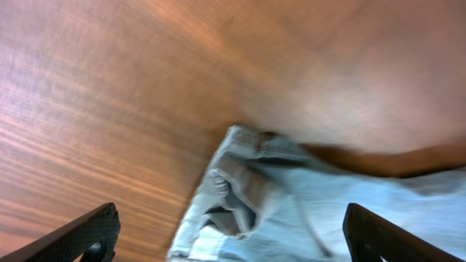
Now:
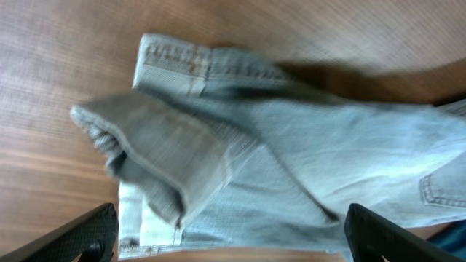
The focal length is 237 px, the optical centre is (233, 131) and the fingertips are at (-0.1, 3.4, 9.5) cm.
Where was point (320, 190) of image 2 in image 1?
[321, 229]
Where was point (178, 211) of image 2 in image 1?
[248, 228]
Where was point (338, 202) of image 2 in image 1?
[332, 241]
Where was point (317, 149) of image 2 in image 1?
[321, 200]
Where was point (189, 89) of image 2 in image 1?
[254, 157]
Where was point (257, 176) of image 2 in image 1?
[282, 214]
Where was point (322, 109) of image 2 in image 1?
[327, 176]
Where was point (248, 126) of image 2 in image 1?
[281, 182]
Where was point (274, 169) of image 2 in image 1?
[293, 210]
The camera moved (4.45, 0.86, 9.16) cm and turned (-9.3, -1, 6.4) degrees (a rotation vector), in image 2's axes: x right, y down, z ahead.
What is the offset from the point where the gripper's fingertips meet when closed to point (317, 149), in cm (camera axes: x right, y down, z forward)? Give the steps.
Same point in image 1: (321, 200)
Lens distortion: small, but the parallax is too slight for a reliable depth
Estimated depth ~ 16.8 cm
Right of the camera = (x - centre x) * depth / focal length = (317 - 233) * 16.8 / 237 = 6.0 cm
Down from the camera = (y - centre y) * depth / focal length = (149 - 131) * 16.8 / 237 = 1.3 cm
From the fingertips = (right, down, depth) - fingertips = (6.0, 1.3, 16.8) - (-0.1, 3.4, 9.5) = (6.1, -2.1, 7.3) cm
If I closed now, would that point be between the fingertips? no
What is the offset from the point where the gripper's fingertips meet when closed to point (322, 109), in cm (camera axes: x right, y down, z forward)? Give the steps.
Same point in image 1: (327, 176)
Lens distortion: small
Without the rotation = (327, 176) rotated by (9.3, 1, -6.4) degrees = (333, 126)
Parallax in y = 126 - 109 = 17 px
Pixels from centre = 126 - 131 = -5 px
Depth = (focal length * move down - pixels from centre * move ahead) / parallax = (237 * 0.86 - (-5) * 9.16) / 17 = (203.82 - (-45.8)) / 17 = 249.62 / 17 = 14.7 cm
Right of the camera = (x - centre x) * depth / focal length = (322 - 233) * 14.7 / 237 = 5.5 cm
Down from the camera = (y - centre y) * depth / focal length = (109 - 131) * 14.7 / 237 = -1.4 cm
From the fingertips = (right, down, depth) - fingertips = (5.5, -1.4, 14.7) - (-0.1, 3.4, 9.5) = (5.6, -4.8, 5.2) cm
If I closed now, would that point be between the fingertips? no
